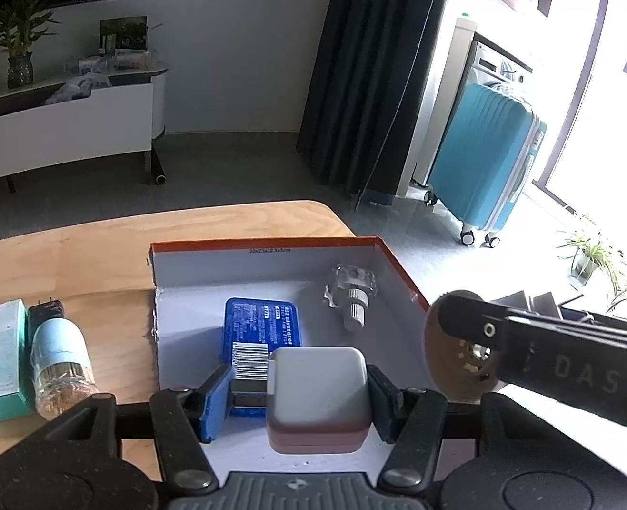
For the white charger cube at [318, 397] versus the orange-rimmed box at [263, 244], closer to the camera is the white charger cube.
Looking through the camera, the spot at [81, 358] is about 0.20 metres away.
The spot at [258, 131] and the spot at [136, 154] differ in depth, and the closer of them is the spot at [136, 154].
